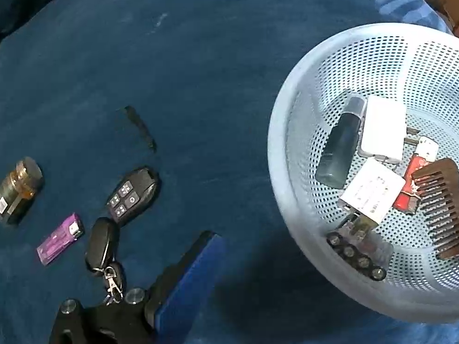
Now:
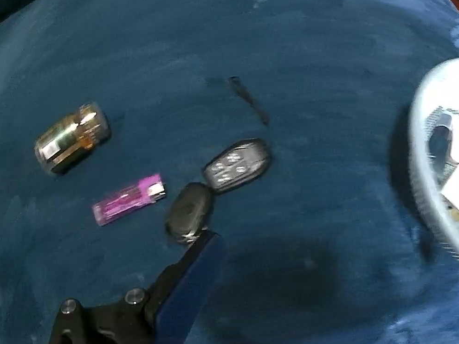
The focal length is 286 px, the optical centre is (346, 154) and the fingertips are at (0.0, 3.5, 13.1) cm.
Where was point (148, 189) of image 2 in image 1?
[70, 229]
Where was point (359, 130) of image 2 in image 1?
[247, 137]
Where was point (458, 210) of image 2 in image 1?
[364, 215]
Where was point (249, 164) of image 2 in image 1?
[140, 193]
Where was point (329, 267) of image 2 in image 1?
[219, 293]
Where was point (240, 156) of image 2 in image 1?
[131, 187]
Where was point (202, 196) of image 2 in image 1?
[106, 230]
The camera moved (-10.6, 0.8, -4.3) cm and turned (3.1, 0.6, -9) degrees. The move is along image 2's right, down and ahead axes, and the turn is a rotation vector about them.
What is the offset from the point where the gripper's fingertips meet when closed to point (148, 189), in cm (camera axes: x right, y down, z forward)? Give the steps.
Same point in image 1: (70, 229)
Lens distortion: too large to triangulate
Depth by eye ≈ 20.7 cm
Right of the camera ≈ -17.4 cm
Down from the camera ≈ 3.1 cm
Offset = (right, down, depth) - fingertips = (-17.4, 3.1, 20.7) - (0.0, 3.5, 13.1) = (-17.4, -0.4, 7.6) cm
Is that point where the fingertips would close? no
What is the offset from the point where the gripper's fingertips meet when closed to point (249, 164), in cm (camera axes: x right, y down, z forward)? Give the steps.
Same point in image 1: (140, 193)
Lens distortion: too large to triangulate
Depth by eye ≈ 24.3 cm
Right of the camera ≈ -8.5 cm
Down from the camera ≈ 0.9 cm
Offset = (right, down, depth) - fingertips = (-8.5, 0.9, 24.3) - (0.0, 3.5, 13.1) = (-8.5, -2.6, 11.2) cm
Is that point where the fingertips would close? no
